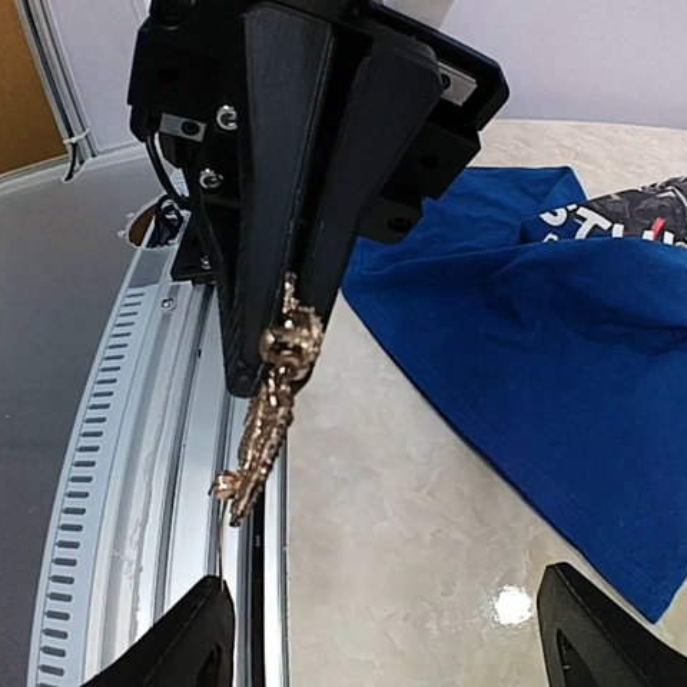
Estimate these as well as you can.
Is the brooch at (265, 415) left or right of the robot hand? left
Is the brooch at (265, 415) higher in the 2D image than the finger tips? yes
